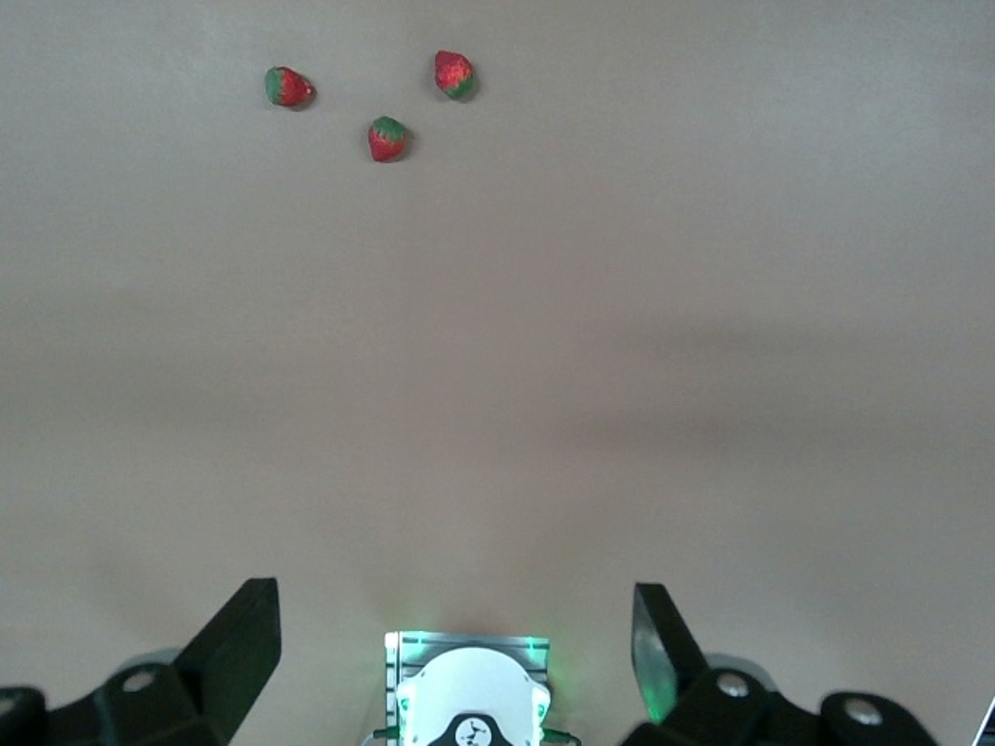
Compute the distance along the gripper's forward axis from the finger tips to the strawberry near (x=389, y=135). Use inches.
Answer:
About 15 inches, forward only.
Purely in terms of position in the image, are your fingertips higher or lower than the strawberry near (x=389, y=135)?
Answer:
The fingertips are lower in the image.
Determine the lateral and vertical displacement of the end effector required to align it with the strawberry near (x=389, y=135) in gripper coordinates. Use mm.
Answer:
The in-plane displacement from the gripper axis to the strawberry near (x=389, y=135) amounts to 82 millimeters to the left and 223 millimeters up.
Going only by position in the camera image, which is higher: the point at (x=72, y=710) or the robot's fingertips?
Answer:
The robot's fingertips are higher in the camera image.
